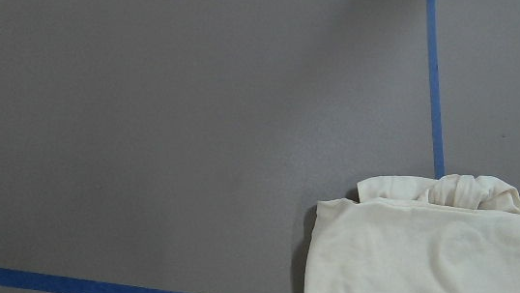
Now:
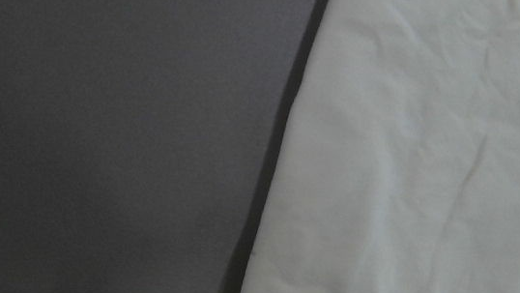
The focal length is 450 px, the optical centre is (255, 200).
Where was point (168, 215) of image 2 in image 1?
out of view
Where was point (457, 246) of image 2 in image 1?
out of view
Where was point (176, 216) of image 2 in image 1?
out of view
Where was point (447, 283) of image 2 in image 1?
out of view
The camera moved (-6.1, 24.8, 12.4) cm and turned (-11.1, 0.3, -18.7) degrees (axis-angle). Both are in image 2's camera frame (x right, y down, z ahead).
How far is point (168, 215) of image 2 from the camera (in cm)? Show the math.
In image 1: out of view, so can't triangulate
Depth by eye ≈ 14.8 cm
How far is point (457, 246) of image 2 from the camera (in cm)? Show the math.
In image 1: out of view, so can't triangulate
Depth by eye ≈ 18.5 cm
